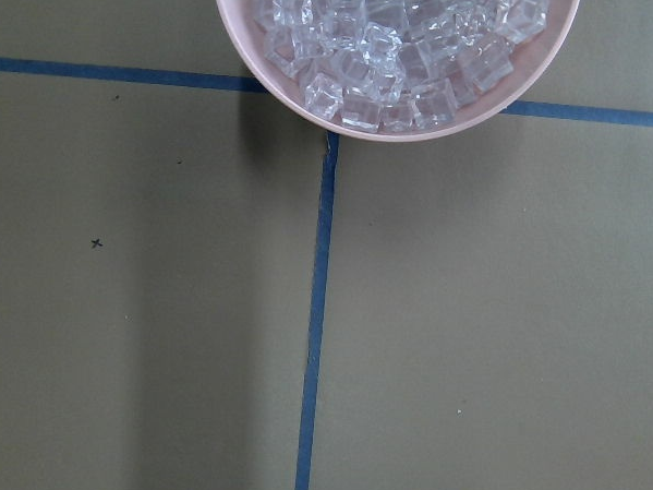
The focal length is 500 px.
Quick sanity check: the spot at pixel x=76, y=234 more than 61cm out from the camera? No.
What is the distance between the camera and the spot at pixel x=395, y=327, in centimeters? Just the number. 37.6
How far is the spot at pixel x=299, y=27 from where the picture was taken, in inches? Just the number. 12.2
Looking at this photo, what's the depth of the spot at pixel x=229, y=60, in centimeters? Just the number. 36.7
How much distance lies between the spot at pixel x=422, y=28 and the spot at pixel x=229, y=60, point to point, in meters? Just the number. 0.143
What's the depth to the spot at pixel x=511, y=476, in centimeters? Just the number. 38.1
